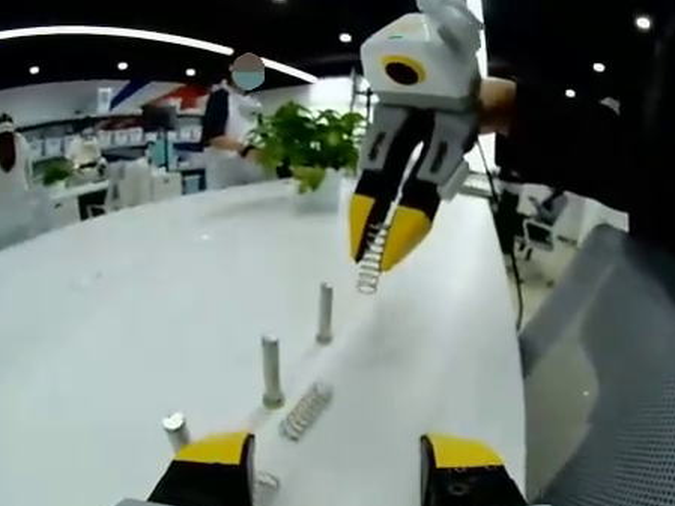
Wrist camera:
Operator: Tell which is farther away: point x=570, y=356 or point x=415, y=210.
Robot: Point x=570, y=356.
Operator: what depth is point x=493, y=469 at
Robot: 0.064 meters.
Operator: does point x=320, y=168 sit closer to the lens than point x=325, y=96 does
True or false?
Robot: True.
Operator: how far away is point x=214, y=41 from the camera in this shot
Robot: 3.698 meters.
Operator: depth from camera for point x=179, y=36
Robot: 3.291 meters.
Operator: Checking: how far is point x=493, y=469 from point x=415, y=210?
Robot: 0.168 meters.
